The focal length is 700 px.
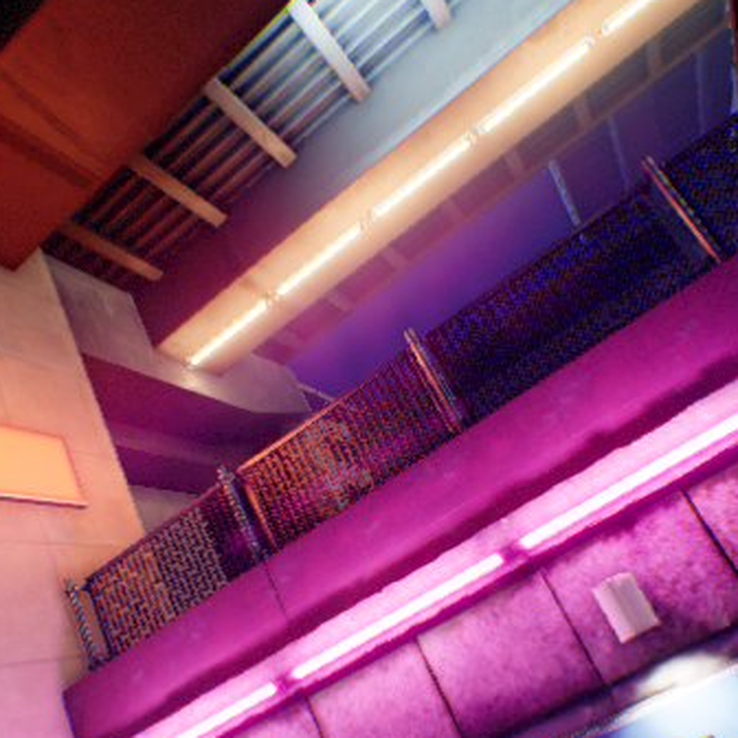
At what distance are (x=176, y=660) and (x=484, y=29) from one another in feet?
36.2

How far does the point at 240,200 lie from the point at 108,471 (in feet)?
20.7

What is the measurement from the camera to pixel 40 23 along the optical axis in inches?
353

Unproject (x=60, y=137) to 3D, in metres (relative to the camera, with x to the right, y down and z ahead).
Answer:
(-4.08, -2.95, 10.15)

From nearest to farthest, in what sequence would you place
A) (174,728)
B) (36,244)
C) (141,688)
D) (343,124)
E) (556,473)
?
(556,473) < (174,728) < (141,688) < (36,244) < (343,124)

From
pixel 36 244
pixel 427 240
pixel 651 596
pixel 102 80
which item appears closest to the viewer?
pixel 651 596

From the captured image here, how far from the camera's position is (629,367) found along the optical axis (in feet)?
17.9

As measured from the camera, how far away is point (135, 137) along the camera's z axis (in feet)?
34.9

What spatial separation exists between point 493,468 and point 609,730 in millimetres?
2173

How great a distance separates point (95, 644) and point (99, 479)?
2777 millimetres

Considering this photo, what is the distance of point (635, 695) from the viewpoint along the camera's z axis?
4.74 metres

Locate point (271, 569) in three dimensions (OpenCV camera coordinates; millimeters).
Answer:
(-916, 1931, 6442)

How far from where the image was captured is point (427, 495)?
593 cm

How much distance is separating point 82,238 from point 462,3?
770cm

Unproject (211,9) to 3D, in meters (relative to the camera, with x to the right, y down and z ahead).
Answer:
(-1.93, -4.33, 9.72)

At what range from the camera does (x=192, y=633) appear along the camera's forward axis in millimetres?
6662

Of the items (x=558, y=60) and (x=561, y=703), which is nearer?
(x=561, y=703)

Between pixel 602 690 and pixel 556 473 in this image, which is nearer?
pixel 602 690

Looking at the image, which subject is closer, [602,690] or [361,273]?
[602,690]

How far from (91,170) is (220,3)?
9.50 ft

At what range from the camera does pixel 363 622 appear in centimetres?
564

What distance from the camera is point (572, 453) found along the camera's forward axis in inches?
215

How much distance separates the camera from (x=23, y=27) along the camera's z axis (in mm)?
8996
